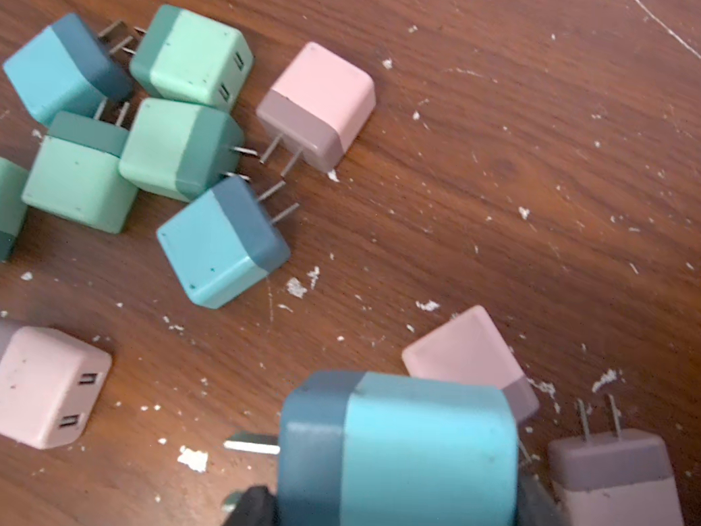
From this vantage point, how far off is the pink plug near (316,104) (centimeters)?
Somewhere near 23.4 cm.
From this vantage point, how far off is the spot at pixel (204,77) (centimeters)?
Somewhere near 24.6 cm.
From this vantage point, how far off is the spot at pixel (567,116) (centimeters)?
Somewhere near 24.6 cm.
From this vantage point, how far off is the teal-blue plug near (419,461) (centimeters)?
Somewhere near 9.6 cm.
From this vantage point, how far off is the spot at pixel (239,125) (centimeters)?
Somewhere near 26.6 cm.
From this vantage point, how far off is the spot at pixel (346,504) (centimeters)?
Somewhere near 9.7 cm.
